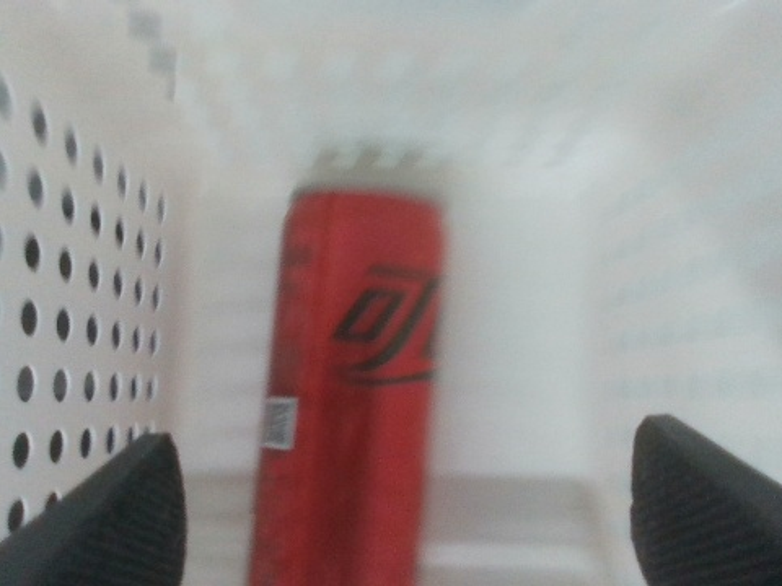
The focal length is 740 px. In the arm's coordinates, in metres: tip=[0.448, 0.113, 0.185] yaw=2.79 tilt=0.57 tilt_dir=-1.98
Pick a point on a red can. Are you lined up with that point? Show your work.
Red can: at (355, 399)
Spot straight below the gripper: (395, 464)
Offset right in the picture ≈ -0.013 m
Offset up in the picture ≈ 0.021 m
Picture right, in the arm's axes = (cos(yaw), sin(yaw)) = (cos(2.79), sin(2.79)) = (-0.939, 0.344)
Picture up, in the arm's axes = (-sin(yaw), cos(yaw)) = (-0.344, -0.939)
Move = offset right × picture right + offset up × picture up = -0.013 × (-0.939, 0.344) + 0.021 × (-0.344, -0.939) = (0.005, -0.024) m
New position = tip + move = (0.448, 0.113) + (0.005, -0.024) = (0.453, 0.089) m
Distance to move = √(0.005² + (-0.024)²) = 0.025 m
Lined up (within 0.02 m)? 0.025 ≥ 0.02, so no
